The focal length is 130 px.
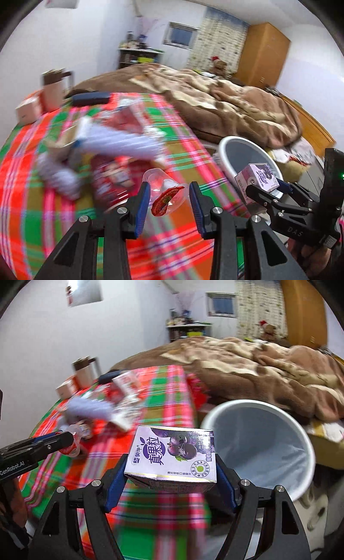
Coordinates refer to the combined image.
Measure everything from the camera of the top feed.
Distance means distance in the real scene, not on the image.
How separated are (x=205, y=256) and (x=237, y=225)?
0.401ft

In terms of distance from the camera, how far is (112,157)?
171 millimetres

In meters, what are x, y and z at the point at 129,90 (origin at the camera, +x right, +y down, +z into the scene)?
(-0.180, -0.266, 0.526)

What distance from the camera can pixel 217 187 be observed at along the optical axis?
233 mm

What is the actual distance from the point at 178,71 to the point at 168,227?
138.3 centimetres

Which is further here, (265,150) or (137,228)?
(265,150)

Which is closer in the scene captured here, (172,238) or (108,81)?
(172,238)

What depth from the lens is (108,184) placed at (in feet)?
0.459

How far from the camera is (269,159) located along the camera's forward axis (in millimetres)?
357

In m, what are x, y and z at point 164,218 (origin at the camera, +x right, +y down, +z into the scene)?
(-0.009, 0.097, 0.170)

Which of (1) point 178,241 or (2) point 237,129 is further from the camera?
(2) point 237,129

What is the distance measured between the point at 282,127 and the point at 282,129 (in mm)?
39

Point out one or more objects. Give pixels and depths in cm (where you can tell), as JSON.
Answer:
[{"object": "dark case", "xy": [90, 98], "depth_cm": 34.4}, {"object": "carton", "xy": [258, 181], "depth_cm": 14.2}, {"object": "brown jug", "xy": [54, 90]}, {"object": "brown blanket", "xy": [226, 97], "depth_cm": 93.3}, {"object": "plaid tablecloth", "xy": [183, 151], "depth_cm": 28.9}, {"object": "torn red lid", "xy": [165, 194], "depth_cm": 11.5}]

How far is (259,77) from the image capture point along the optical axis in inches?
58.40

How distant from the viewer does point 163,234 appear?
0.153 meters

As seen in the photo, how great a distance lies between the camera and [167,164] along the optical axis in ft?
0.824

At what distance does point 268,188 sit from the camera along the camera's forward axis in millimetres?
141

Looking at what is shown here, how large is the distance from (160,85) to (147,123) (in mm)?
508
